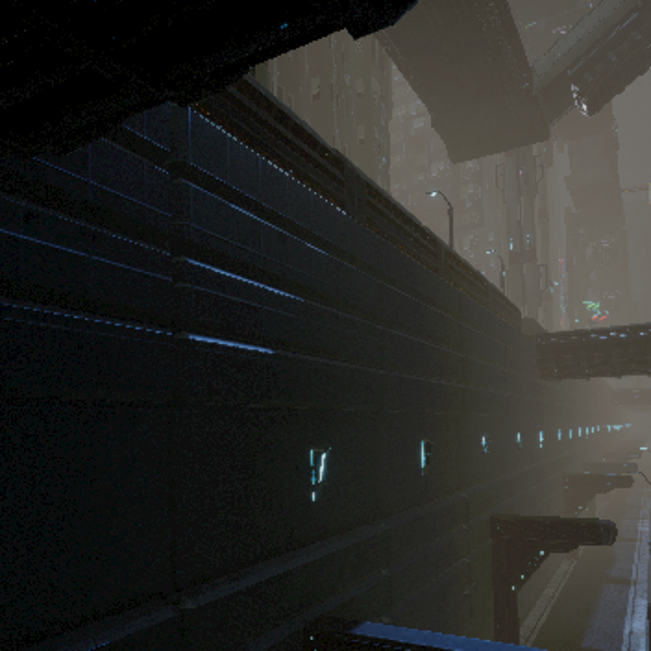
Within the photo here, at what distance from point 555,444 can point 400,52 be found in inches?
888

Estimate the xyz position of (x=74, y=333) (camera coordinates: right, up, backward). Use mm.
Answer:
(-2398, -95, -5598)

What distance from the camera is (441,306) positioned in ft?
53.2

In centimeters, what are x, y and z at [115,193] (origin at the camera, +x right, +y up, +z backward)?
(-219, 134, -634)

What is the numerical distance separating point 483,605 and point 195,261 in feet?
49.8

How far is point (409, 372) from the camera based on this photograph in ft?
45.6

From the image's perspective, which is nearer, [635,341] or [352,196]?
[352,196]

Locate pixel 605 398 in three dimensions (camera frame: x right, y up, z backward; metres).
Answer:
(33.00, -8.96, -70.95)

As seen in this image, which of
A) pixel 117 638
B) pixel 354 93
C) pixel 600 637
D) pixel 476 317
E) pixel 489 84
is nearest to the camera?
pixel 117 638

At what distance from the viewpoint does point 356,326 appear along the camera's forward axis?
1124cm

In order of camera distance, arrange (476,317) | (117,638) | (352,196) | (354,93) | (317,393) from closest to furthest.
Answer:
(117,638)
(317,393)
(352,196)
(476,317)
(354,93)

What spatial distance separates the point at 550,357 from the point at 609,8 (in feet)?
64.0

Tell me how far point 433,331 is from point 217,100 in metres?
8.41

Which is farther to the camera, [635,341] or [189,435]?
[635,341]

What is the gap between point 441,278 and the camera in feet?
54.2

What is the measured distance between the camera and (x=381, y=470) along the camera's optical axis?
1215 cm

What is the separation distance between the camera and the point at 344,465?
10693 millimetres

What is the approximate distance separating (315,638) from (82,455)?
190 inches

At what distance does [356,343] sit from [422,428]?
14.7 ft

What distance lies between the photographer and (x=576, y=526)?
17690 mm

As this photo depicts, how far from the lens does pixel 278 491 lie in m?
8.67

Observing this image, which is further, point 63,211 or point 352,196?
point 352,196

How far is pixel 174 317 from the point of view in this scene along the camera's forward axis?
7.10 meters
